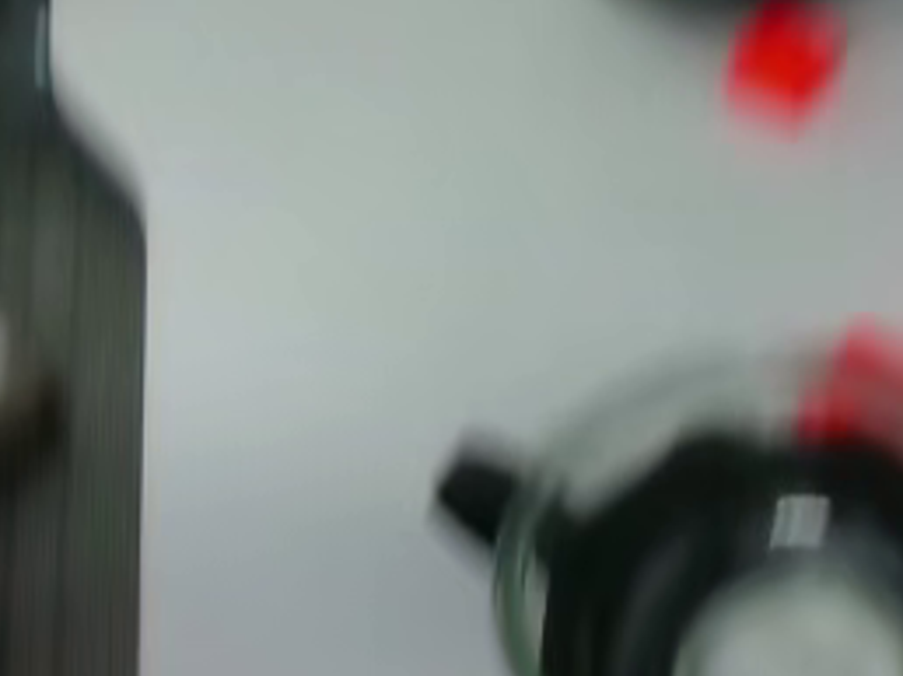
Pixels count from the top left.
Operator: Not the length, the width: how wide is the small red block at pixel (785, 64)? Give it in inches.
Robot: 0.8in.
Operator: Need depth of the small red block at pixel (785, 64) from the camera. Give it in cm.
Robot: 41.6cm.
